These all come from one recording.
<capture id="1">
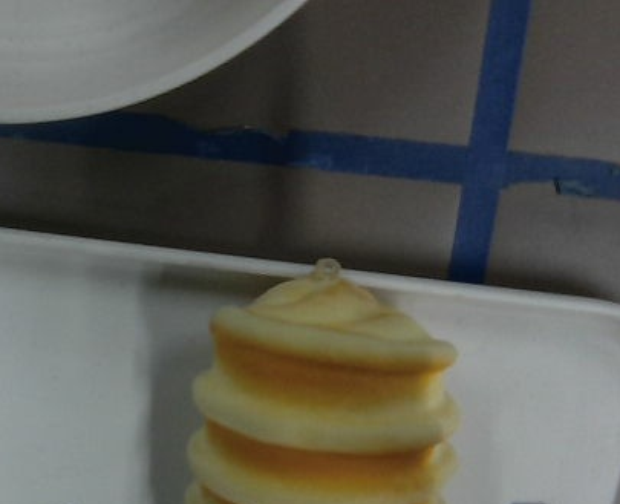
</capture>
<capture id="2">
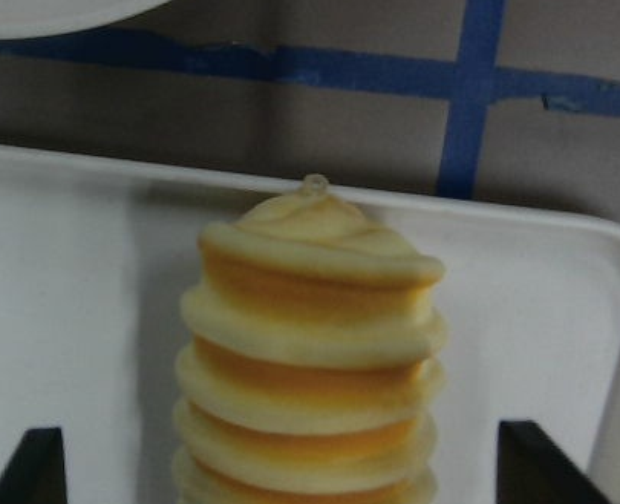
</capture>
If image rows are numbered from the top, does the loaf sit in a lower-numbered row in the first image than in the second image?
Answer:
No.
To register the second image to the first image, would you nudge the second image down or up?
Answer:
Down.
